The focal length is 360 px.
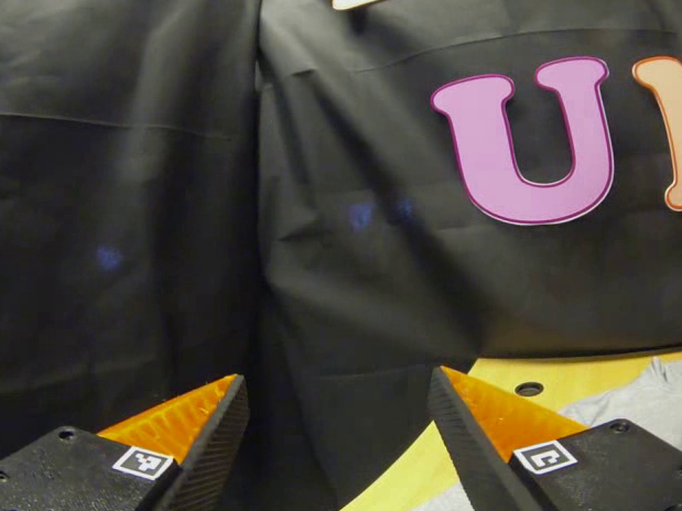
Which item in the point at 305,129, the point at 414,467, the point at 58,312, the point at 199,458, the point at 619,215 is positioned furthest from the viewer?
the point at 305,129

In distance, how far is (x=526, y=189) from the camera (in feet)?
1.845

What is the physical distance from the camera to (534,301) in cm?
60.7

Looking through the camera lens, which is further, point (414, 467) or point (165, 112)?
point (165, 112)

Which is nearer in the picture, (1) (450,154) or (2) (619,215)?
(2) (619,215)

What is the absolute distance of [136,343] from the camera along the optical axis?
16.82 inches

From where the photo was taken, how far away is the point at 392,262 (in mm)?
720

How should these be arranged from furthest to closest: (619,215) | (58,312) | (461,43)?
1. (461,43)
2. (619,215)
3. (58,312)

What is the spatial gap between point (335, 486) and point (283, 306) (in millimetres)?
695

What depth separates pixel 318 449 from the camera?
2.733 feet

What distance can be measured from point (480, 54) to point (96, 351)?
2.796 feet

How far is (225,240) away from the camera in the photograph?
24.65 inches

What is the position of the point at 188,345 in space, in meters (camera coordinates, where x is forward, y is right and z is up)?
(0.523, -0.246, -0.172)

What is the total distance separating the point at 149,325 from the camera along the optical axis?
1.491 ft

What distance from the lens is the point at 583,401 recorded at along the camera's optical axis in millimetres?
443

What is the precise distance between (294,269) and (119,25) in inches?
25.70

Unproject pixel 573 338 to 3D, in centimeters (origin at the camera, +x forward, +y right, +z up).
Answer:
(58.4, 46.6, -20.4)

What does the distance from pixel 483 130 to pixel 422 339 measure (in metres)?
0.495

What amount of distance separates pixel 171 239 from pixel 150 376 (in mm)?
244

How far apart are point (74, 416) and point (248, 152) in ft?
2.109

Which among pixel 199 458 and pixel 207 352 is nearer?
pixel 199 458

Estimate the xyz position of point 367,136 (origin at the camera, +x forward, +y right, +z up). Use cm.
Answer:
(67.8, 5.5, 27.6)

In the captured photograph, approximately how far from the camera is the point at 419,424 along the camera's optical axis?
74.0 centimetres
